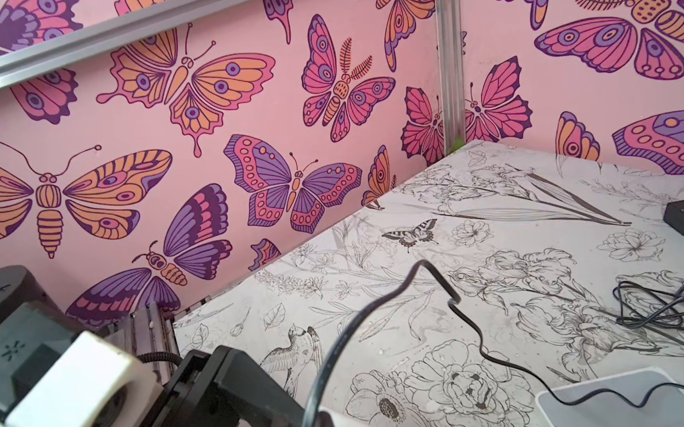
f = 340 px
i need the depth for the surface at (411,69) Roughly 74.4 centimeters from the viewpoint.
i need the depth for the surface at (579,280) Roughly 42.9 centimeters from the viewpoint.
i need the depth for the surface at (32,268) Roughly 46.3 centimeters from the viewpoint.
i need the depth for the surface at (136,377) Roughly 10.3 centimeters from the viewpoint.
i need the depth for the surface at (260,194) Roughly 63.4 centimeters from the viewpoint.
i need the depth for the surface at (668,390) Roughly 29.6 centimeters from the viewpoint.
Guess how far the surface at (597,271) is from the lens. Approximately 43.5 centimeters.
